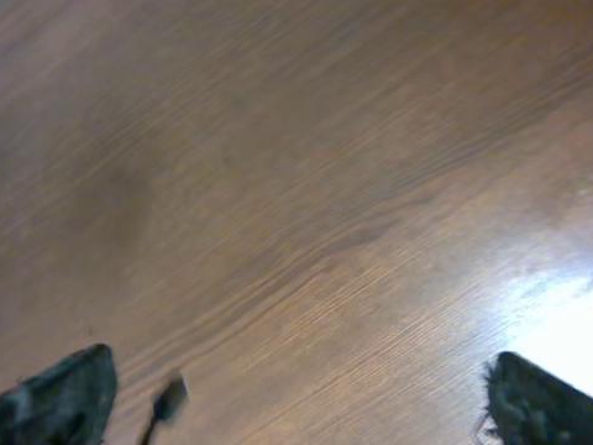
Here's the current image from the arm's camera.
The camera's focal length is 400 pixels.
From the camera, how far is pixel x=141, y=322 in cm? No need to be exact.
33 cm

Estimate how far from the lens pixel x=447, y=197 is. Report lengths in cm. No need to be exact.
31 cm

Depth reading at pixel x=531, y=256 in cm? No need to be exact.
30 cm

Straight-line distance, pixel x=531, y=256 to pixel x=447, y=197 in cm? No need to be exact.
8 cm

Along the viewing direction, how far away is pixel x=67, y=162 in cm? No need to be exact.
34 cm

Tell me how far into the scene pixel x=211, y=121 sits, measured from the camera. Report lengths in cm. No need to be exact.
33 cm

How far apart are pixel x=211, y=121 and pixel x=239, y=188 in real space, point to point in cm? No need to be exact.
6 cm

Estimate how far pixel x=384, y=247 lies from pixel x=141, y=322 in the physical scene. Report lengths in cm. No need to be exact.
20 cm

